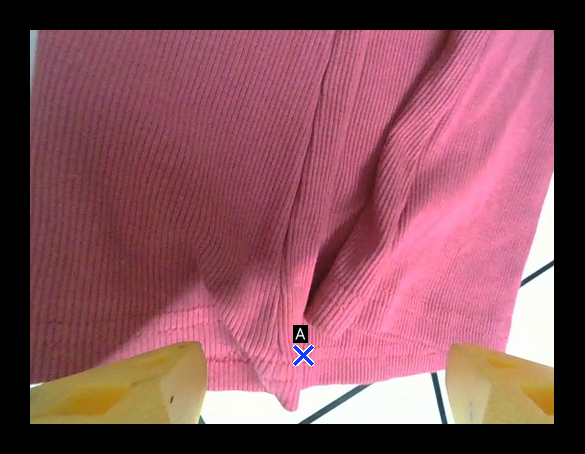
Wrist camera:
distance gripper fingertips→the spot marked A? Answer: 0.044 m
